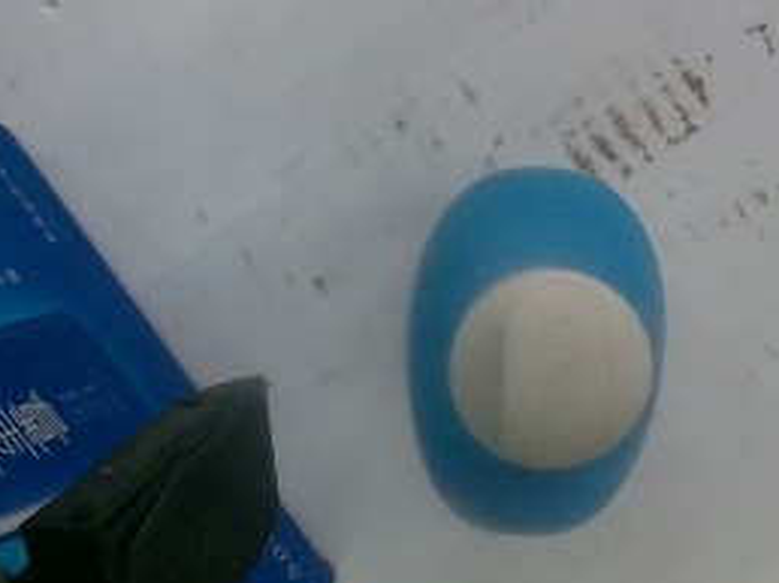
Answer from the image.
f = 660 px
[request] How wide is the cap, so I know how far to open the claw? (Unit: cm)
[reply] 3.2 centimeters.
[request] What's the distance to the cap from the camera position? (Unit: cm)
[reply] 10.0 centimeters.
